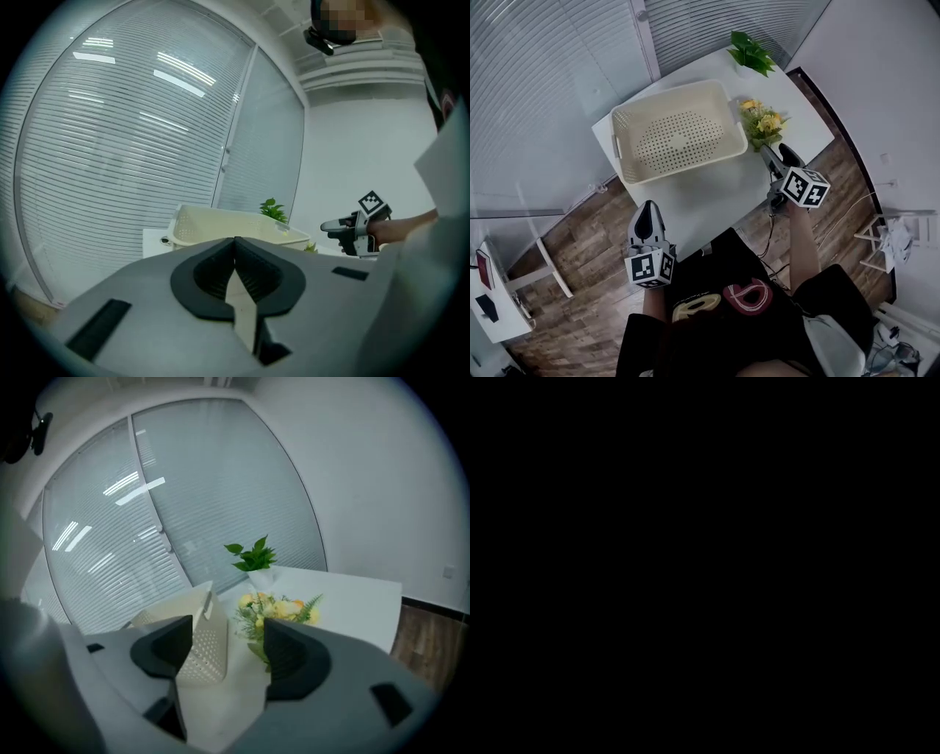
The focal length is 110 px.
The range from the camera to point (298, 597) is 11.9 inches.
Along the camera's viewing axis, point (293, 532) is 27.8 inches out.
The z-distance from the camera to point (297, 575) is 16.5 inches.
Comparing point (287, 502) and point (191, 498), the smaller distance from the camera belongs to point (191, 498).
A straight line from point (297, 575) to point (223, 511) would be 18.9 inches long.
